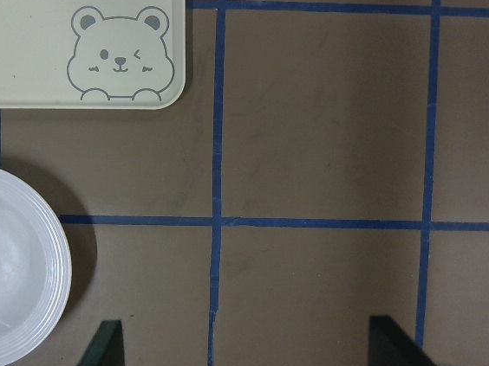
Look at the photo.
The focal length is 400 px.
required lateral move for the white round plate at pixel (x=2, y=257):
Left
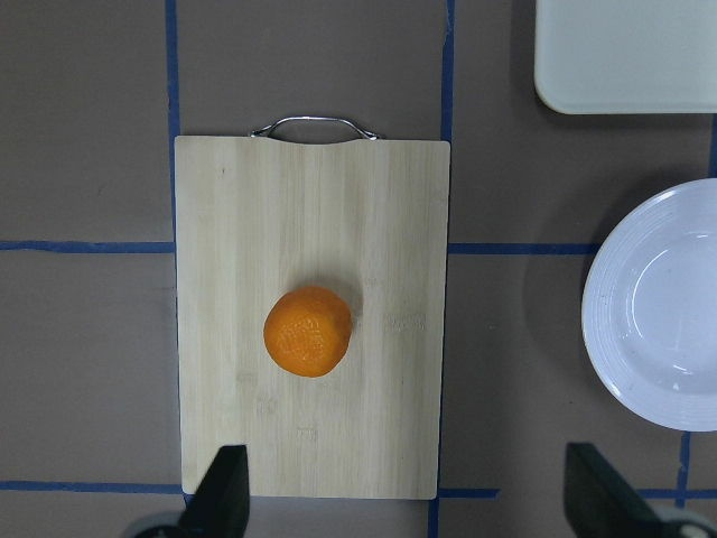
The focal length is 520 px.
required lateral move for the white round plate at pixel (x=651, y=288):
Right
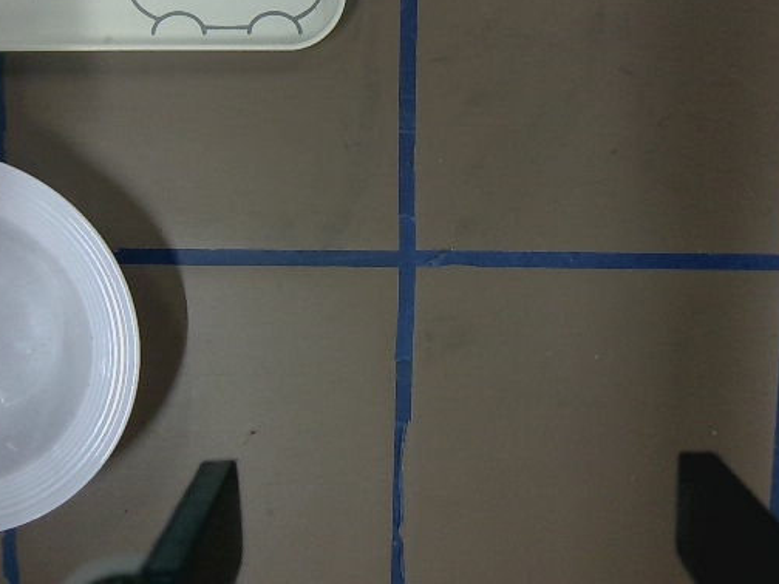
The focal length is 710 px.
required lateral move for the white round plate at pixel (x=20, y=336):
Left
